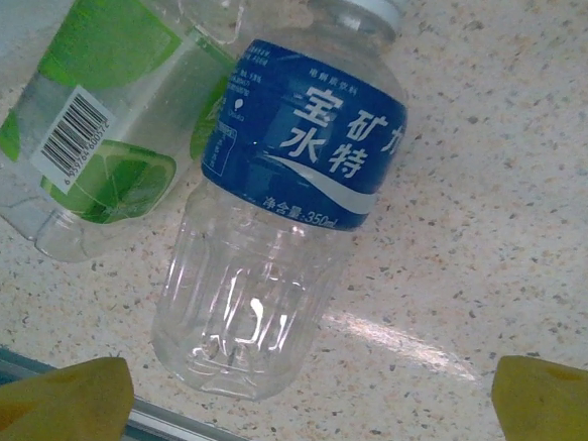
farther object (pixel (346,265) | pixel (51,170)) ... pixel (346,265)
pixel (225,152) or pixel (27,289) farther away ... pixel (27,289)
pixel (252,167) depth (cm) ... 12
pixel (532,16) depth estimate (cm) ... 15
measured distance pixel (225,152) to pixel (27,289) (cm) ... 17
